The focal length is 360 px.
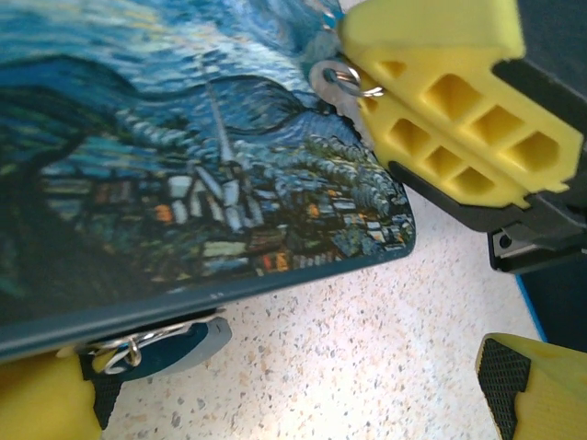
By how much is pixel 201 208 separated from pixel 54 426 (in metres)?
0.054

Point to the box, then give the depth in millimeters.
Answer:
(184, 165), 59 millimeters

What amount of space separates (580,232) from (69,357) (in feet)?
0.431

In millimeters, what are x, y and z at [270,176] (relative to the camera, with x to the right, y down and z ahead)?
(-5, -9, 73)

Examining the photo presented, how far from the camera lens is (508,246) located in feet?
0.443

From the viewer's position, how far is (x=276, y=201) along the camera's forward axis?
72 millimetres

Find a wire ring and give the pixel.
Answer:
(134, 352)

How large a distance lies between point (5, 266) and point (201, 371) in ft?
0.337

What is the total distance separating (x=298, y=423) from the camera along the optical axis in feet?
0.489

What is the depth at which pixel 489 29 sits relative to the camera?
7.1 cm

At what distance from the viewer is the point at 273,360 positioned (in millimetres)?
152

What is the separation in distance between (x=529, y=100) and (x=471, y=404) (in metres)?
0.261

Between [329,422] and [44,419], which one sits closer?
[44,419]

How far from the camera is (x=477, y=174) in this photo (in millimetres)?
102

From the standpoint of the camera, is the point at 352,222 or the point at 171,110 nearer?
the point at 171,110

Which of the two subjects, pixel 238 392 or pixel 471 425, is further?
pixel 471 425

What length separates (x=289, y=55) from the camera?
0.304ft

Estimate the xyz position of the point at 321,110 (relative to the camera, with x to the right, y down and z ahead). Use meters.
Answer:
(0.007, -0.029, 0.096)

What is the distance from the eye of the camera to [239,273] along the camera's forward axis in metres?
0.059
